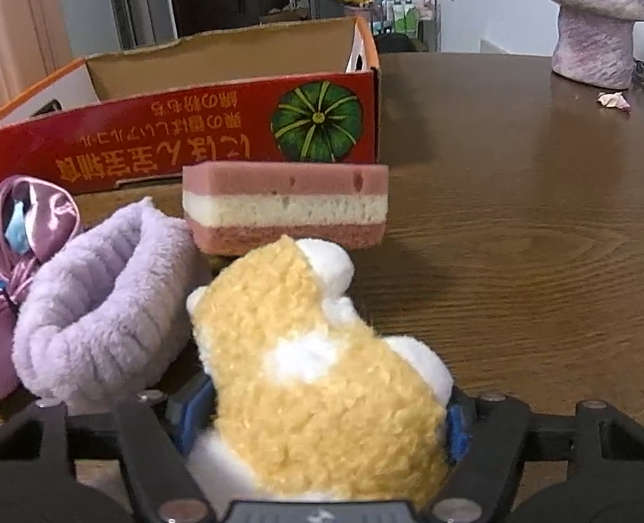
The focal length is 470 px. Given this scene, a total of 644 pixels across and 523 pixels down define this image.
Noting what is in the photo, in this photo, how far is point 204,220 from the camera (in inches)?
6.03

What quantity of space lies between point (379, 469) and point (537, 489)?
73 millimetres

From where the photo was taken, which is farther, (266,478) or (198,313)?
(198,313)

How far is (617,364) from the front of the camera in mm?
169

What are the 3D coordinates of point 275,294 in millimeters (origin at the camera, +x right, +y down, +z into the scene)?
(-12, 9, 122)

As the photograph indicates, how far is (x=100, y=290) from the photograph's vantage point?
17.0cm

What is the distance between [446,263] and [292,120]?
134 mm

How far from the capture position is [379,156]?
329mm

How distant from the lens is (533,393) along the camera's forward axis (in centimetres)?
16.5

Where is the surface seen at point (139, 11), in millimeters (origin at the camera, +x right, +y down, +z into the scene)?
(-1506, -2069, 3264)

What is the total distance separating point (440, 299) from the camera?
21.0 cm

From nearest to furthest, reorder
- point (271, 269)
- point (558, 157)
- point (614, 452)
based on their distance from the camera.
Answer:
point (614, 452) < point (271, 269) < point (558, 157)

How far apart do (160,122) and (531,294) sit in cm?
24.6

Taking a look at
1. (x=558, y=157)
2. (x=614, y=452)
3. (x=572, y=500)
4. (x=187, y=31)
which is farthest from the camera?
(x=187, y=31)

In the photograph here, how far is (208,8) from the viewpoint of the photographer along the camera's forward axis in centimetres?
411.1

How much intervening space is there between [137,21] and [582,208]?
3967 millimetres

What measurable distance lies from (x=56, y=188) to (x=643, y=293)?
0.958 feet

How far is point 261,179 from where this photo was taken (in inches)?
6.00

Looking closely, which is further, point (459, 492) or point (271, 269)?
point (271, 269)

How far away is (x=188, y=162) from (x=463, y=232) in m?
0.186

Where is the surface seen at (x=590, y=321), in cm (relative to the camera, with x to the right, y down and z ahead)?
(12.4, 2.7, 19.0)

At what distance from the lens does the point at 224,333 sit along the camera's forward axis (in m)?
0.121

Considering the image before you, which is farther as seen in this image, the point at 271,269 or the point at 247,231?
the point at 247,231
